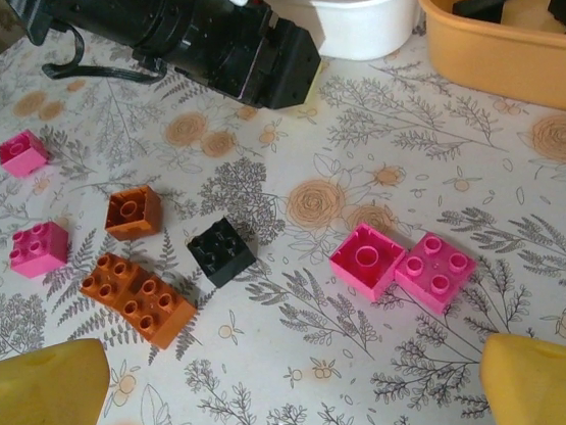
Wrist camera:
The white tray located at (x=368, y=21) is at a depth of 0.300 meters.
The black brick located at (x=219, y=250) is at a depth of 0.256 meters.
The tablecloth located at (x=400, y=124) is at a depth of 0.298 meters.
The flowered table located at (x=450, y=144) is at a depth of 0.278 meters.
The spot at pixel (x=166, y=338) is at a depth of 0.246 meters.
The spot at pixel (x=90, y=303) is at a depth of 0.281 meters.
